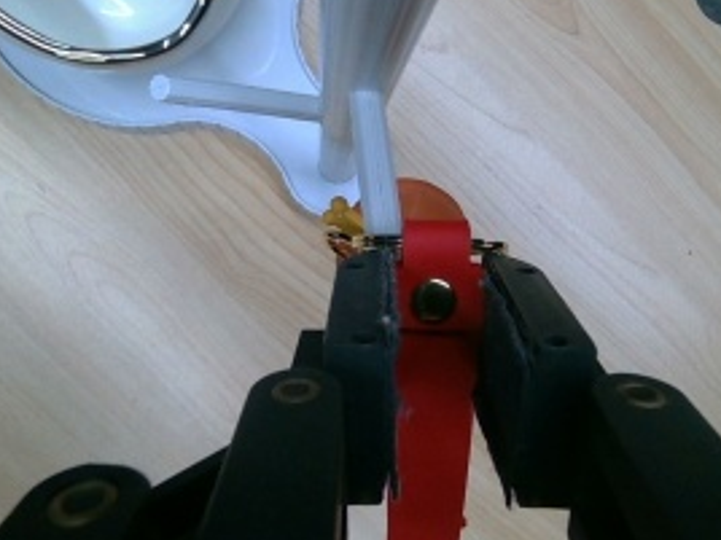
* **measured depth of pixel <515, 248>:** 33.3 cm
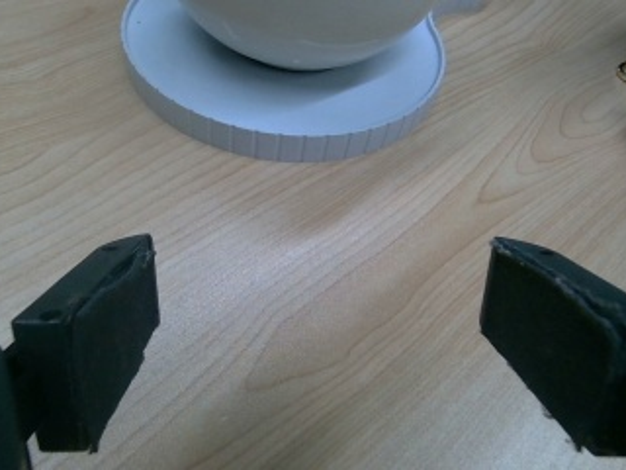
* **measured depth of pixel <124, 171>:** 17.6 cm
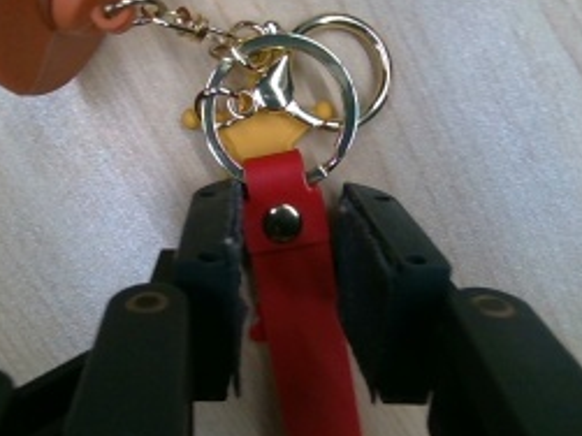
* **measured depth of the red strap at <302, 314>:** 10.0 cm
